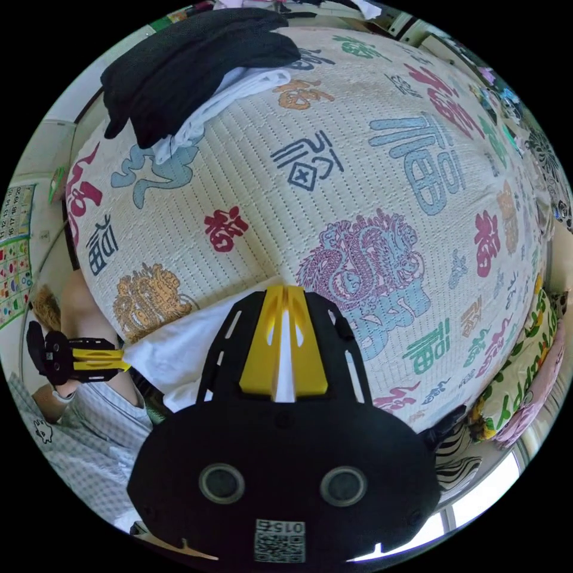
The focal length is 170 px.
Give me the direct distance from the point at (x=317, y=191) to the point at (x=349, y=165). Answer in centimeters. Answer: About 5.1 centimetres
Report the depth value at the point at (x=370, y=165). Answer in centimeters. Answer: About 14.4 centimetres
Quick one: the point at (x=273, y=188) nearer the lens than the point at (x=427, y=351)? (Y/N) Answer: Y
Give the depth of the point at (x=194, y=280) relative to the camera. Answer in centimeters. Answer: About 18.1 centimetres
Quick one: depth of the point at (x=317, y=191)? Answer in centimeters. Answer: About 15.4 centimetres
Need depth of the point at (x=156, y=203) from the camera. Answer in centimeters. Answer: About 15.2 centimetres
